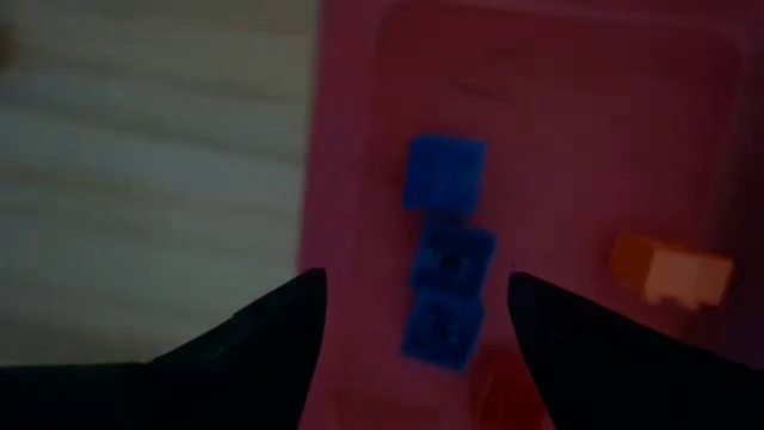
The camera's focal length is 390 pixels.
Compared with the jaws, the pink tray at pixel x=592, y=88 is further to the right in the image.
In this photo, the way the pink tray at pixel x=592, y=88 must go, left or right, to reach the small blue brick at pixel x=444, y=172 is left.
Along the image's vertical axis, the small blue brick at pixel x=444, y=172 is displaced from the pink tray at pixel x=592, y=88 in this direction: down.
